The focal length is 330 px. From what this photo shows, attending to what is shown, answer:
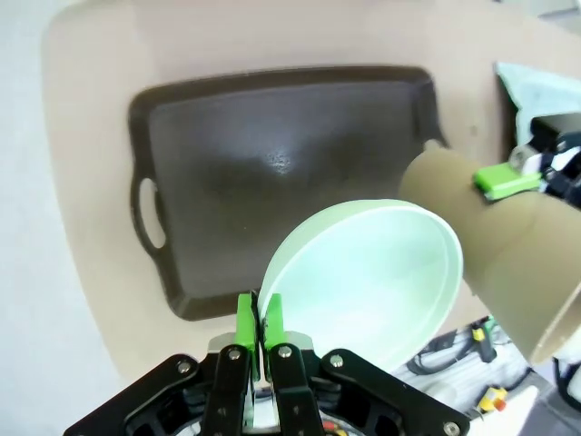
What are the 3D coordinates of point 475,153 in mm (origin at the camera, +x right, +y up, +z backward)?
(298, 112, -464)

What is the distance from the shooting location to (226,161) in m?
0.386

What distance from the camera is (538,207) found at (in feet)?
0.455

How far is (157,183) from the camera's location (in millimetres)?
375

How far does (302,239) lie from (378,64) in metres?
0.357

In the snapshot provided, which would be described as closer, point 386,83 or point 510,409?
point 386,83

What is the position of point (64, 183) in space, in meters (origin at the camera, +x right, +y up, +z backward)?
(-0.285, 0.050, -0.349)

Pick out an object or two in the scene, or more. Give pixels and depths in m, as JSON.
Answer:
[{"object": "bare tray", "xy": [281, 164], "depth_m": 0.401}, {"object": "bowl", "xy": [363, 272], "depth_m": 0.180}]

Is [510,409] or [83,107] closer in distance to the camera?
[83,107]

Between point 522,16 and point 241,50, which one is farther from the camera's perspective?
point 522,16

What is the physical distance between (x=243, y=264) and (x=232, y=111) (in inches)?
7.59

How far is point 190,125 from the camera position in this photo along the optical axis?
1.202ft

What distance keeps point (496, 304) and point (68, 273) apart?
0.544 m

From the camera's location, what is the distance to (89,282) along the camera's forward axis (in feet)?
1.267

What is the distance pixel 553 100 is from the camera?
1.527 ft

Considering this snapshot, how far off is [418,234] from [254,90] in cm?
28.7

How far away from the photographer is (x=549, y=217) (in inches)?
5.12

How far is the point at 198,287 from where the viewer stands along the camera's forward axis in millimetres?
416
